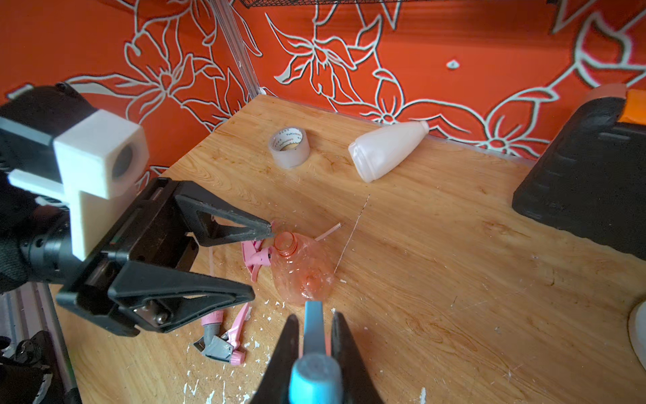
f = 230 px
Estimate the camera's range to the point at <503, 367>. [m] Approx. 0.264 meters
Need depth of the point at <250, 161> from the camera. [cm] Approx. 58.8 centimeters
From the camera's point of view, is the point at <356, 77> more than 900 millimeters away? No
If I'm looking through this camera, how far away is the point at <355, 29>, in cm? Approx. 48.2 centimeters
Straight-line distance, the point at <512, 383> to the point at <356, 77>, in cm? Approx. 57.2 centimeters
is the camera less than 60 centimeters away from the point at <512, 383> Yes
